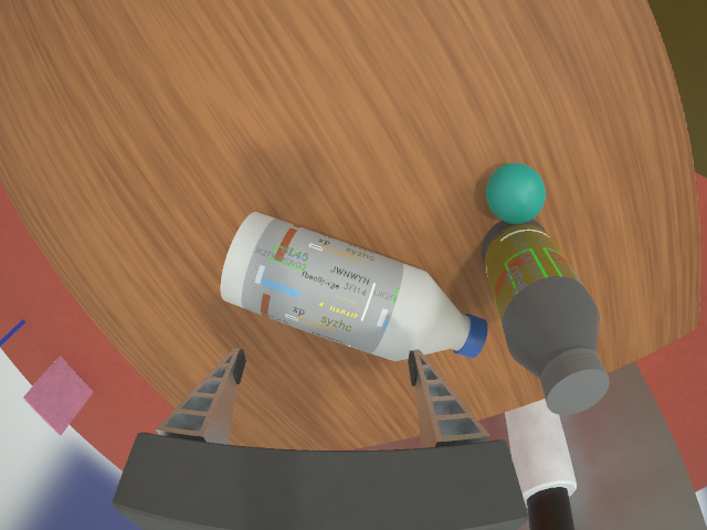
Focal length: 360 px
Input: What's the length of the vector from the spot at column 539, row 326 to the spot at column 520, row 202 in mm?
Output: approx. 75 millimetres
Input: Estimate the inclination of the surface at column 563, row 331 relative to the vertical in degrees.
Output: approx. 26 degrees
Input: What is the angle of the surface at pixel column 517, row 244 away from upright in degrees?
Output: approx. 0 degrees
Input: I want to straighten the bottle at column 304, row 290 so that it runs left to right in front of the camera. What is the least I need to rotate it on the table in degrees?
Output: approx. 17 degrees
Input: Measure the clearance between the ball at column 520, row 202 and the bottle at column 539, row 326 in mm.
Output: approx. 5 millimetres
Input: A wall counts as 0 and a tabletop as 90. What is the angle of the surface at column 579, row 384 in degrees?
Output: approx. 90 degrees
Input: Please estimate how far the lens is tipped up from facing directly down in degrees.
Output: approx. 31 degrees
